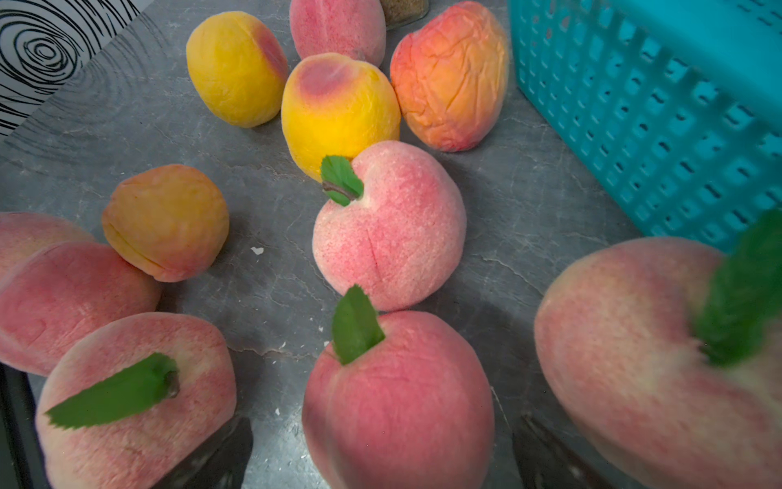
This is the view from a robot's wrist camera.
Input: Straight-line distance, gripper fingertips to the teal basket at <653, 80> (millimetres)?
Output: 140 mm.
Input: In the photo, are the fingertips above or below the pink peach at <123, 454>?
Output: Above.
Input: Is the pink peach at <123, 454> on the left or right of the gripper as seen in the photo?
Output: Left.
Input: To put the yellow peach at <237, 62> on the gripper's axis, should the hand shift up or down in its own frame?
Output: Up.
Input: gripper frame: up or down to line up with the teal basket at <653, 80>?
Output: Up.
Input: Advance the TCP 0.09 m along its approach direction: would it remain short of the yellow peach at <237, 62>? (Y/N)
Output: Y.
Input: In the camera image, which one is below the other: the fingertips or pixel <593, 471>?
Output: Pixel <593, 471>.
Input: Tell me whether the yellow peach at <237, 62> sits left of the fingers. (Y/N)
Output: Y.
